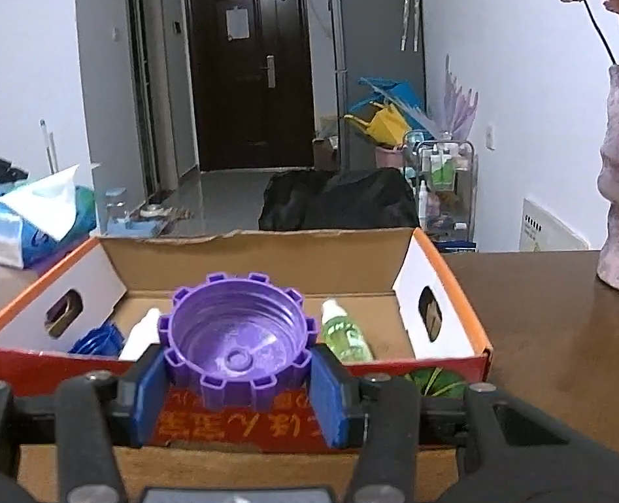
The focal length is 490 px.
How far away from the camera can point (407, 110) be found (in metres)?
2.210

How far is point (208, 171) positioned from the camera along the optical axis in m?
4.739

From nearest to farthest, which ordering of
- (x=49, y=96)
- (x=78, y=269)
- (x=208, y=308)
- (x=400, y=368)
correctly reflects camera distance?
(x=208, y=308) → (x=400, y=368) → (x=78, y=269) → (x=49, y=96)

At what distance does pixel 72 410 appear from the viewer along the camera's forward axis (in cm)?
7.8

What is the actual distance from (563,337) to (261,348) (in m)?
0.349

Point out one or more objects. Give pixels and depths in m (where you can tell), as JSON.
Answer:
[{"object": "blue ridged ring", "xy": [97, 339]}, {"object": "purple ridged plastic cap", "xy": [238, 351], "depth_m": 0.151}]

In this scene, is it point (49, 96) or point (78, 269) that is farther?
point (49, 96)

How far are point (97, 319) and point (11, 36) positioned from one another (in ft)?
9.020

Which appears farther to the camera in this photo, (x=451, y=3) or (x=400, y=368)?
(x=451, y=3)

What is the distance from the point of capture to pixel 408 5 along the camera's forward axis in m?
2.656

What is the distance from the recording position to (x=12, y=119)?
244.4cm

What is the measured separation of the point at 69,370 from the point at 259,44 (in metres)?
4.592

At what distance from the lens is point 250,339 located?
6.12 inches

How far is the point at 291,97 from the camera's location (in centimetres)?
453.9

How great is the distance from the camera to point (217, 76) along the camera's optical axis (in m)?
4.471

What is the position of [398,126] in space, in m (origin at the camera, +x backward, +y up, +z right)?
(-2.513, 0.656, 0.484)

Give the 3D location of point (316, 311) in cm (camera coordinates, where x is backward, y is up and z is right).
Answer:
(-45.9, -5.7, 0.7)

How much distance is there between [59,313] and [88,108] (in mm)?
2555
